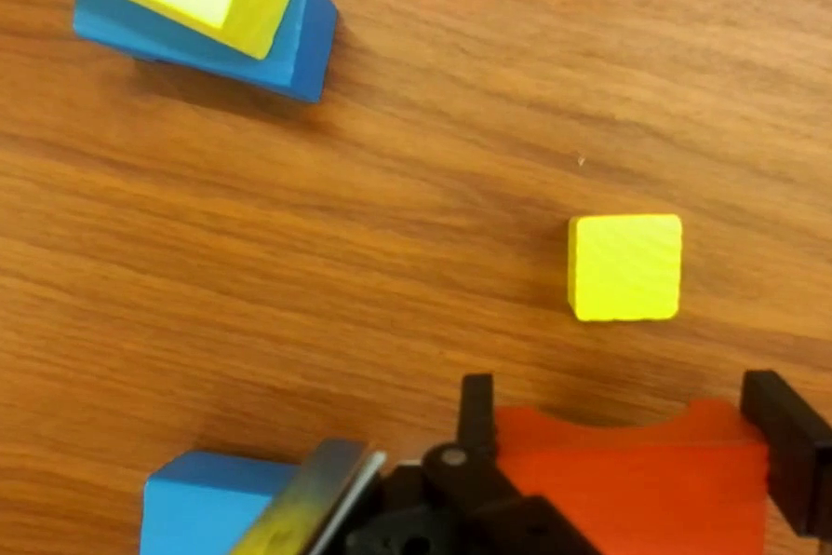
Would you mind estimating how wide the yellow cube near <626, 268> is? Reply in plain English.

The span of the yellow cube near <626, 268> from edge to edge is 3.2 centimeters.

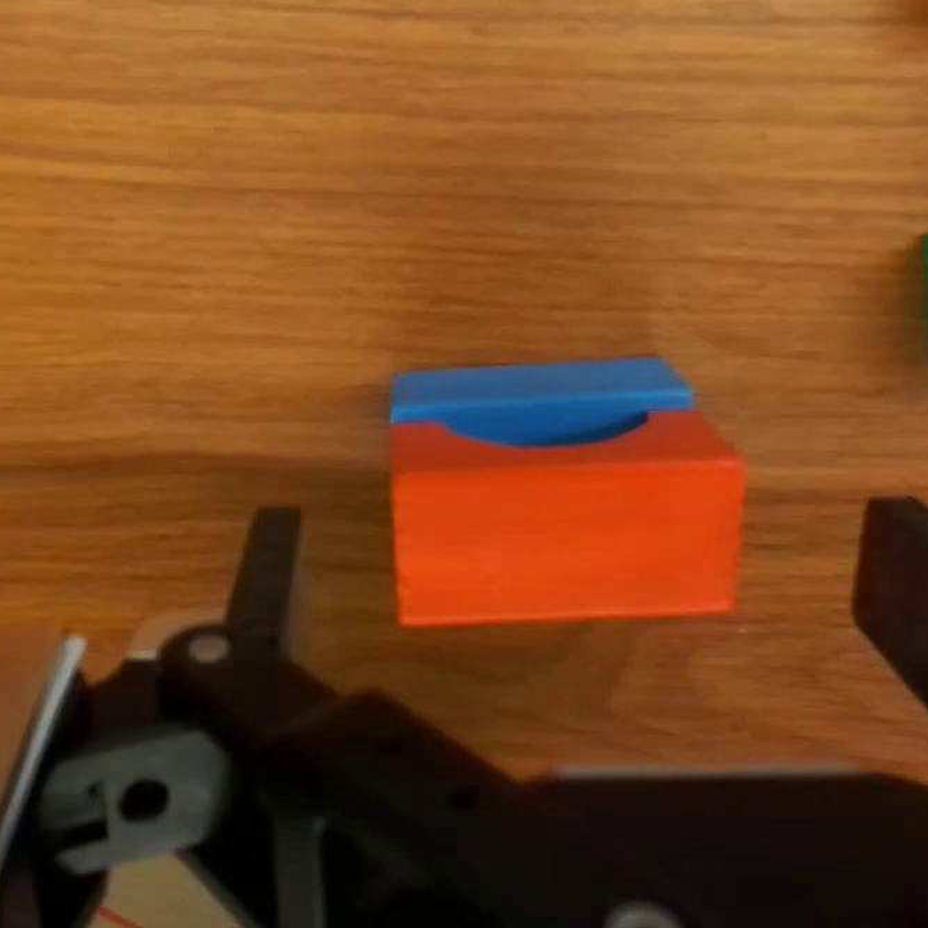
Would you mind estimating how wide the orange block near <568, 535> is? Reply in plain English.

The span of the orange block near <568, 535> from edge to edge is 3.1 centimeters.

